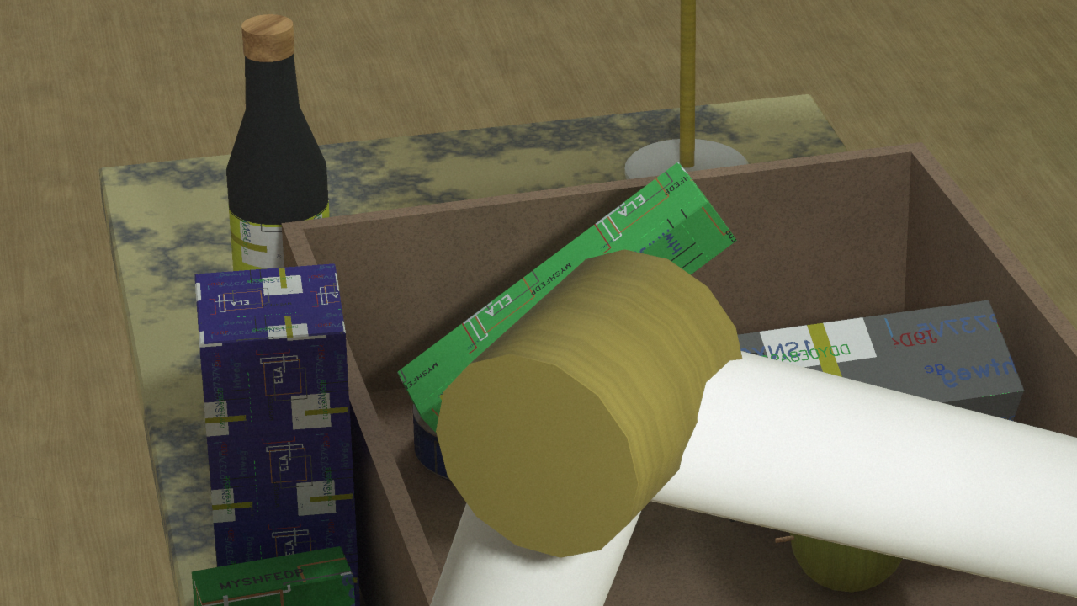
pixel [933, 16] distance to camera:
13.9 feet
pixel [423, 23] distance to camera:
14.0 feet
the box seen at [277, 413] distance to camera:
5.3 feet
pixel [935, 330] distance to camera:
5.8 feet
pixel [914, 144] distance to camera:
6.3 feet
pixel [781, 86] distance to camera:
13.3 feet
